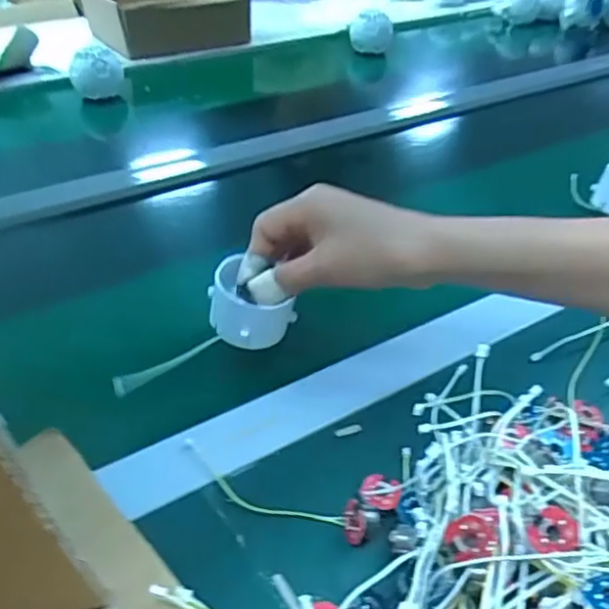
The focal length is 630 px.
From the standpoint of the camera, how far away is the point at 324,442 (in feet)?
1.169

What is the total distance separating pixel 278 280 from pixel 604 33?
1.082 meters

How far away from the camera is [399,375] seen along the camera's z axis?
1.317 ft

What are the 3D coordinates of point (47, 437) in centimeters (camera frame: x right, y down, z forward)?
(-11.6, 6.0, 27.8)

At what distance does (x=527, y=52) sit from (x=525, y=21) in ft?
0.207

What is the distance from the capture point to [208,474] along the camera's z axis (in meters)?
0.328

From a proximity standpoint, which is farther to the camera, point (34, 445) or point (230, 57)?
point (230, 57)

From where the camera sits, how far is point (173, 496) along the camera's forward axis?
32.0 centimetres

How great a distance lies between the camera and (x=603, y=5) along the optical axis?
1144 mm

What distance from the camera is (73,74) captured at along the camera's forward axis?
794 mm

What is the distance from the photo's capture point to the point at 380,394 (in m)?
0.386

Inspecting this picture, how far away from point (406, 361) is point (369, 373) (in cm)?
2.9

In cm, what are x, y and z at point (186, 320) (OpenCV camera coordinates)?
(-8.7, 1.3, 46.1)

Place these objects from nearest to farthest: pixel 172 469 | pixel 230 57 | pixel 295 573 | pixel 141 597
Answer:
pixel 141 597 → pixel 295 573 → pixel 172 469 → pixel 230 57

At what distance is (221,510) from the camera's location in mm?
316

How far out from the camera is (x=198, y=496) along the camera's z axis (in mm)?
321

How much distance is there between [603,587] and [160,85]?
881mm

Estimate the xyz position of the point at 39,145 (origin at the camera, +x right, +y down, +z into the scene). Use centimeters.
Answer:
(-34.8, -20.7, 83.5)

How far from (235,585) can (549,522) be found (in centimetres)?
14.3

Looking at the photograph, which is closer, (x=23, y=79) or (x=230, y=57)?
(x=23, y=79)

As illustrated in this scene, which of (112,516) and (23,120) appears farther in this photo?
(23,120)

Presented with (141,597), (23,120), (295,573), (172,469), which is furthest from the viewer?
(23,120)

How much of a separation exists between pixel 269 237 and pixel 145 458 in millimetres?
148
